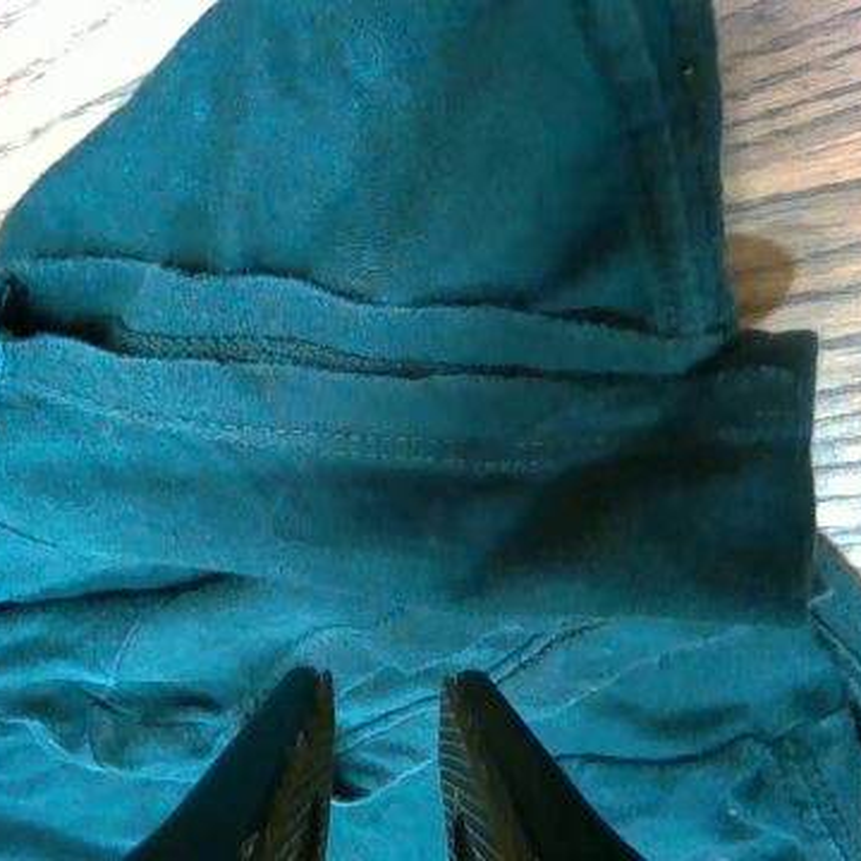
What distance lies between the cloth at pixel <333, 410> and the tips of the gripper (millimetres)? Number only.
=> 57
